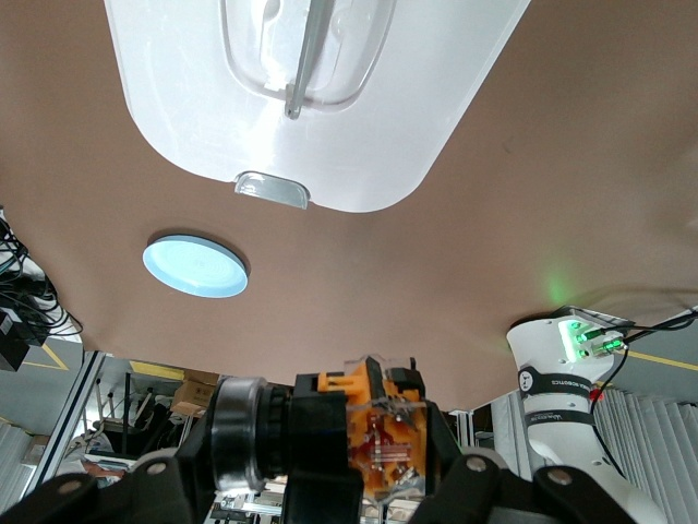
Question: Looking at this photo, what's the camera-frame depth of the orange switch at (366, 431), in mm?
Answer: 121 mm

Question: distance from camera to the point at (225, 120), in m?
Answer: 0.316 m

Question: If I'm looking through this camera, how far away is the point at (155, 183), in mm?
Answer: 606 mm

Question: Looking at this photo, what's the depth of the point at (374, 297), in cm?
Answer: 82.4 cm

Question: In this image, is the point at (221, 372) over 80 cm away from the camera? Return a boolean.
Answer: true

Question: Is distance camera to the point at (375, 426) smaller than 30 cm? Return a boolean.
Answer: true

